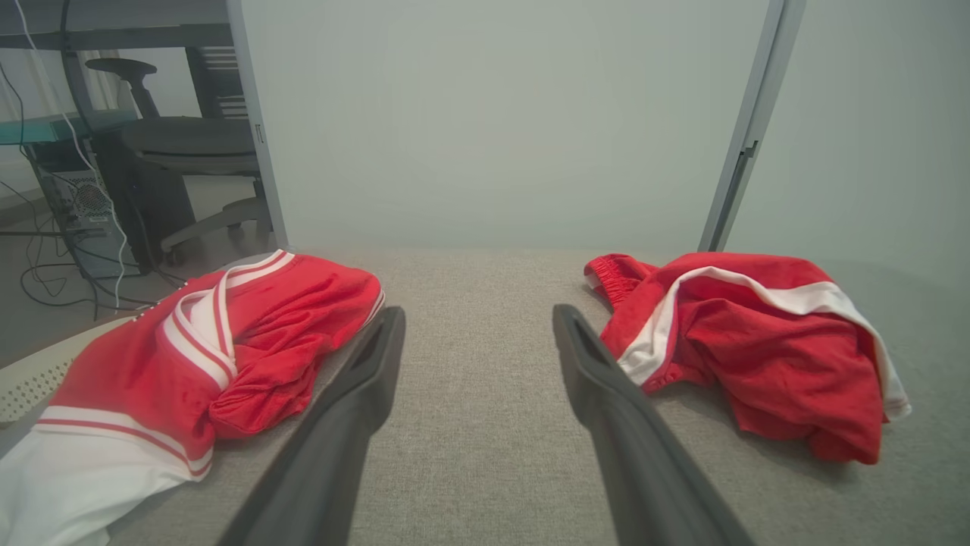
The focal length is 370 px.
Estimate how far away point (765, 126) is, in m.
0.743
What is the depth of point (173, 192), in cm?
129.7
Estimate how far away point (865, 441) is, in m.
0.201
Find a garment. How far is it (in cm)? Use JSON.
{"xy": [743, 321], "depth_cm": 23.0}
